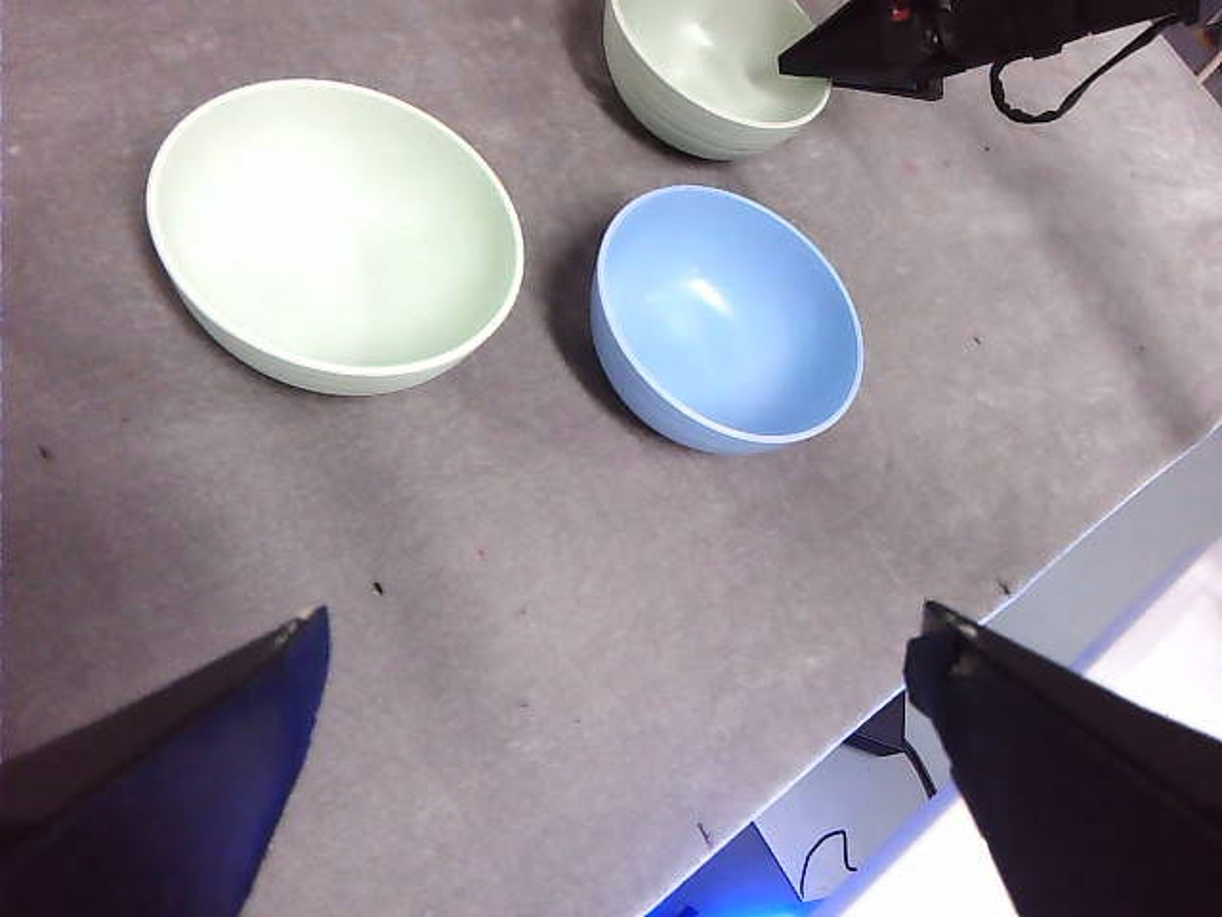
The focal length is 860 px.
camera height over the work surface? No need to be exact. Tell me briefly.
The camera is at 33 centimeters.

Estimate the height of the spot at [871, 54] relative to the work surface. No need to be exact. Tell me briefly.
Its height is 9 centimeters.

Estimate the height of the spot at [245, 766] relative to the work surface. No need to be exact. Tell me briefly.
Its height is 23 centimeters.

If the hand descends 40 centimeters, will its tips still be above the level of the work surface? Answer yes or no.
no

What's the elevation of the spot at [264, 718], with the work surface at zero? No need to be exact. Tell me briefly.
Its height is 23 centimeters.

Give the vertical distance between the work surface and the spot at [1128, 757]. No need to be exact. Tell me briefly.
Its height is 28 centimeters.

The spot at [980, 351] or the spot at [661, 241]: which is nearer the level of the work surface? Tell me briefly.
It's the spot at [980, 351].

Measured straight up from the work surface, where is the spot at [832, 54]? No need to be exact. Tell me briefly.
It's 7 centimeters up.

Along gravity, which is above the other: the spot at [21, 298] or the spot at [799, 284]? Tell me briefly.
The spot at [799, 284] is higher.

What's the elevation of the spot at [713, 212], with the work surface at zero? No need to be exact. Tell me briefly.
It's 5 centimeters up.

